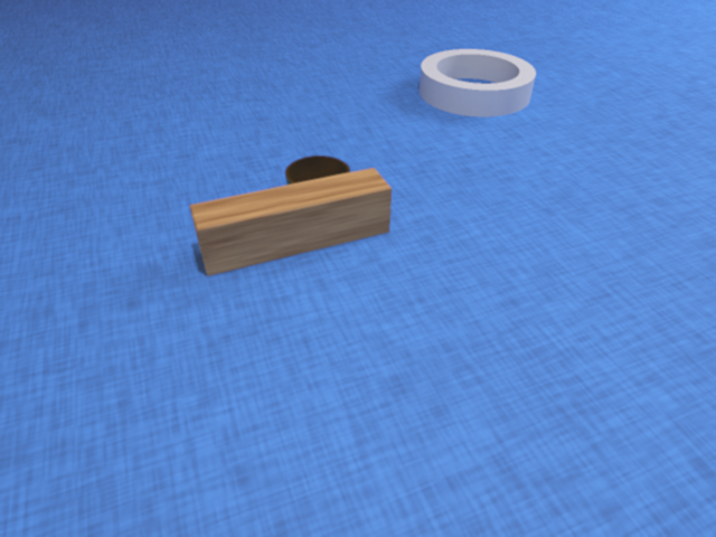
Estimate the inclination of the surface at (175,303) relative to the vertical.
Roughly 90°.
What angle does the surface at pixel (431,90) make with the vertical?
Roughly 0°.
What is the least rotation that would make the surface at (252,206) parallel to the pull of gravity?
Roughly 90°.
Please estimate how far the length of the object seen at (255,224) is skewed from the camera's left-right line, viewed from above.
Roughly 22°.
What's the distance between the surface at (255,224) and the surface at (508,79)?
Roughly 34cm.
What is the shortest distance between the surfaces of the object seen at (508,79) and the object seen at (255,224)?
Roughly 17cm.
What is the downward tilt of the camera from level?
Roughly 40°.
